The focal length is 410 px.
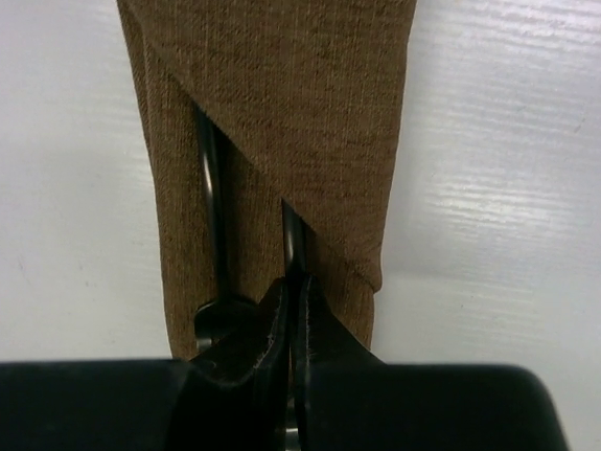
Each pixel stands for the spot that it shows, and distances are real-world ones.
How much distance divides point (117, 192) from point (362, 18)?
0.117 metres

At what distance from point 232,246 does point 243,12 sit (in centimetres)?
7.7

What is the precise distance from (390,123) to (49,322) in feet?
0.625

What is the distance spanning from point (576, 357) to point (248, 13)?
0.188 metres

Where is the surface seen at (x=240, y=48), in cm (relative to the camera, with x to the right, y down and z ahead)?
(-1.6, -4.8, 11.4)

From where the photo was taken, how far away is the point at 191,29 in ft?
0.371

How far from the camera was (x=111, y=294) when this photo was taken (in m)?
0.194

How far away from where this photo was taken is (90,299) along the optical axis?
19.8 cm

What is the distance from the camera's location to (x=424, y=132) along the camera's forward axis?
0.144m

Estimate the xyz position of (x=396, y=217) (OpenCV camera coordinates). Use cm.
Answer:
(3.7, -0.3, 15.9)

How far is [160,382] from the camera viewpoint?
33 millimetres

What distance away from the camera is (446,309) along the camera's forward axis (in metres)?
0.173

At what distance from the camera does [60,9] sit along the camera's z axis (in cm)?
14.4

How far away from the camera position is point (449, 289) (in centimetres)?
16.9

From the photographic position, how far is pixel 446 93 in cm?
13.8

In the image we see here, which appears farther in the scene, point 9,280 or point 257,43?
point 9,280

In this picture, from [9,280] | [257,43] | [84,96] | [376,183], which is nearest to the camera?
[257,43]

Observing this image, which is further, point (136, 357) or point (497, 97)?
point (136, 357)

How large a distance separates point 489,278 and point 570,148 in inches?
2.24

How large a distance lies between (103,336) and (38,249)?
0.171ft

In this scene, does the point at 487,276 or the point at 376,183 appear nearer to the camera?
the point at 376,183

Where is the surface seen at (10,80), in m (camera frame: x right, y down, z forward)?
(-0.108, -0.054, 0.157)

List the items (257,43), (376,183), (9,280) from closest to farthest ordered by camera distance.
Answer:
(257,43) < (376,183) < (9,280)
